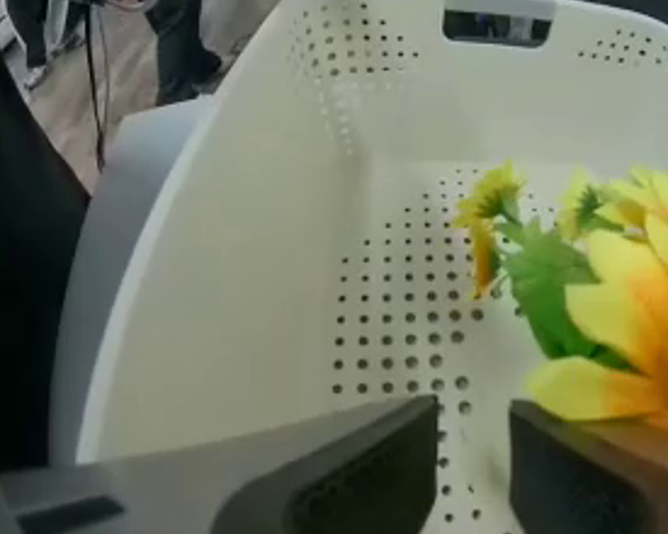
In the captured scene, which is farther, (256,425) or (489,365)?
(489,365)

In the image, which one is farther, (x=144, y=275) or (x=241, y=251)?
(x=241, y=251)

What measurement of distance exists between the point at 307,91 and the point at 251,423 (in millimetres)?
170

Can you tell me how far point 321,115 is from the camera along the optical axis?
0.23m

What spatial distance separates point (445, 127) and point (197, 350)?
21.4 cm

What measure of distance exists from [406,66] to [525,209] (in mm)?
133

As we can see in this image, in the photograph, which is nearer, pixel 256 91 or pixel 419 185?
pixel 256 91

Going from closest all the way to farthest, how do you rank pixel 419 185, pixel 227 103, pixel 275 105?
pixel 227 103 < pixel 275 105 < pixel 419 185

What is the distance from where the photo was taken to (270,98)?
16.3 cm

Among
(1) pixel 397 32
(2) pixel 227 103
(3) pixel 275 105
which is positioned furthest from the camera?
(1) pixel 397 32

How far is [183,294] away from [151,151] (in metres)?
0.29

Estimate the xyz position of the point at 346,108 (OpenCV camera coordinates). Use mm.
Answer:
(4, -107, 243)

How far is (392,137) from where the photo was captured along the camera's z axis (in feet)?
0.86

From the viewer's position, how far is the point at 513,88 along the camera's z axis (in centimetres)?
20.5

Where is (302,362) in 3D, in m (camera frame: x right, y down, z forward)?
(-0.018, 0.051, 0.205)

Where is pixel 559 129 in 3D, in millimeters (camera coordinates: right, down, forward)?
(161, -103, 222)

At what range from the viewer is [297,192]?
20.3 centimetres

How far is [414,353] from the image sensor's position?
20.8cm

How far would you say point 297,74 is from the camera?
0.620ft

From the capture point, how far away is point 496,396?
186mm

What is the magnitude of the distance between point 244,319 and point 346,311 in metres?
0.09

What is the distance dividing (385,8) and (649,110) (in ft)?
0.62

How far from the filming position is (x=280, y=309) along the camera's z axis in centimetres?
18.4
